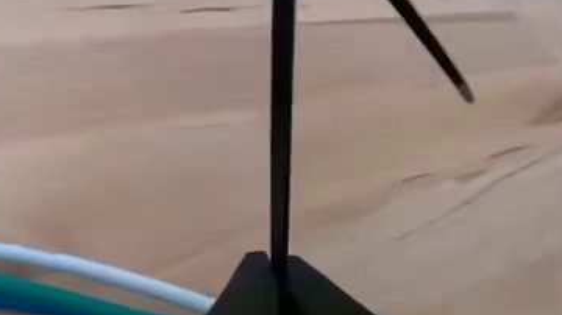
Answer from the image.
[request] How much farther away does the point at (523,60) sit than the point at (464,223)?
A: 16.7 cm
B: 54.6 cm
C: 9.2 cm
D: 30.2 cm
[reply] C
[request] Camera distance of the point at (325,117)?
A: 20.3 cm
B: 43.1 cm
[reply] A
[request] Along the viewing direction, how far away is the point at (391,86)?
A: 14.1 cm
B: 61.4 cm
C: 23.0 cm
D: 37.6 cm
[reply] C
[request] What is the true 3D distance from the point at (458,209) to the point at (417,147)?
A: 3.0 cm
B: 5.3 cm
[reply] A
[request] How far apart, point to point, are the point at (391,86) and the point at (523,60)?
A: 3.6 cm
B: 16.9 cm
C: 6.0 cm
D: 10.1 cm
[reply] D
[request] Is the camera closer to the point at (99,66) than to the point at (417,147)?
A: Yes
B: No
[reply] A
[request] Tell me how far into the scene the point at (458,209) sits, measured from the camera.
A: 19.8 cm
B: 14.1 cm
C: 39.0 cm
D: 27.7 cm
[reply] A
